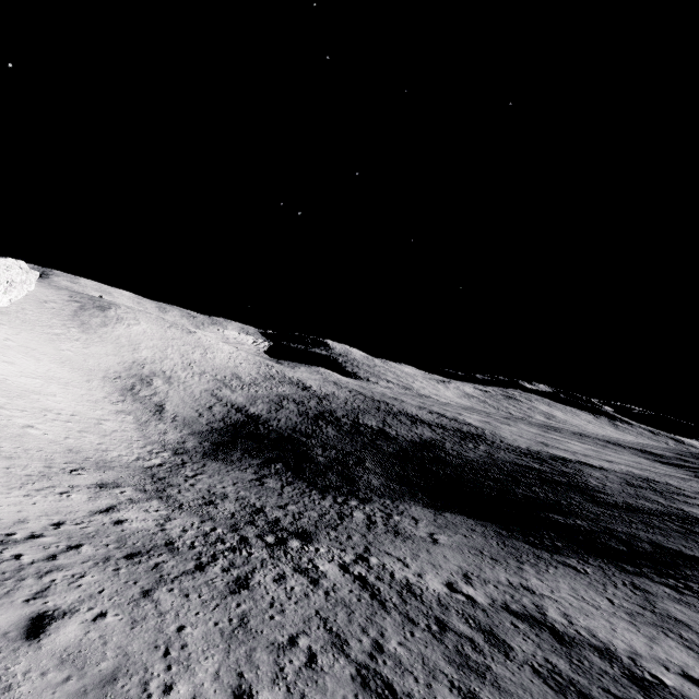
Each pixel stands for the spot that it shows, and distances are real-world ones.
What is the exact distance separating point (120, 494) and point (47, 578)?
536 inches

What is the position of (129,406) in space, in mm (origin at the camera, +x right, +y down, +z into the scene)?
(-32606, 8495, 51781)

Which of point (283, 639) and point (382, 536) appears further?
point (382, 536)

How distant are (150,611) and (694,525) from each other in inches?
1698

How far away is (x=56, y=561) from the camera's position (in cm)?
1215

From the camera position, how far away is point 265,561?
16.2 metres

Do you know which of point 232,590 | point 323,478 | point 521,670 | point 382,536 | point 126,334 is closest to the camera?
point 521,670

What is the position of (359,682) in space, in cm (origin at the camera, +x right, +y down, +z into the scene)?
(27, 853, 896)

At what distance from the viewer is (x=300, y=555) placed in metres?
17.9

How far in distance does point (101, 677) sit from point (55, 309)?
78.4 m

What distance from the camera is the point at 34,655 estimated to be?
25.2 feet

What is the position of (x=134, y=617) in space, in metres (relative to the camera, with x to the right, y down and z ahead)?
(-6.06, 7.58, 9.88)

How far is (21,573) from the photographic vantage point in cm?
1086

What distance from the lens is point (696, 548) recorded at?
25766 mm

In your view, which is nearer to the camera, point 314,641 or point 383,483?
point 314,641

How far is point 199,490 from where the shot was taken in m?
28.5

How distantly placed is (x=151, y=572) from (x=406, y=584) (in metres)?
10.7

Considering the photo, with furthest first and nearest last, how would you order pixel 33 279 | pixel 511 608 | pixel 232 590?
pixel 33 279 > pixel 511 608 > pixel 232 590

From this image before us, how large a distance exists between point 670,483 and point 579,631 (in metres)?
56.3

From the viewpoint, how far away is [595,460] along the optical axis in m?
68.2

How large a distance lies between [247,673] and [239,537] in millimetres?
11453

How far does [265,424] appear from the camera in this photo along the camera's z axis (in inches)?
2335

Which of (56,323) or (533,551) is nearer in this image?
(533,551)
